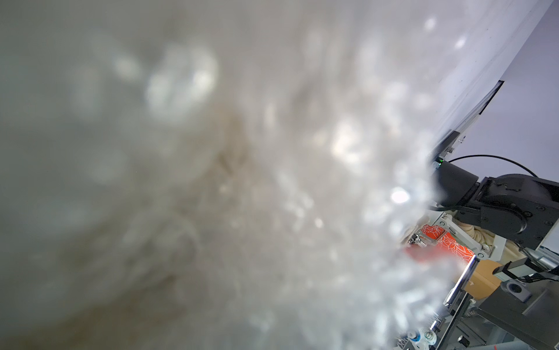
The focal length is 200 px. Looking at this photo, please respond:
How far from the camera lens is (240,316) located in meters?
0.067

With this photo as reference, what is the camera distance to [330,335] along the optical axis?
0.440 ft

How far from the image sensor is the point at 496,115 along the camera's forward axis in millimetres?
483

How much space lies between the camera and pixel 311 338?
0.195ft

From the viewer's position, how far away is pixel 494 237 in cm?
26.2

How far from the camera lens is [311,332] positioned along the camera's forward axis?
2.40 inches

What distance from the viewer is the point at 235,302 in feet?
0.259

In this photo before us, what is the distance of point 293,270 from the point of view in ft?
0.326

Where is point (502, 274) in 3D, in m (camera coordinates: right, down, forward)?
(0.283, 0.120, 0.244)

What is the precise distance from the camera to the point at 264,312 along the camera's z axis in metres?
0.087
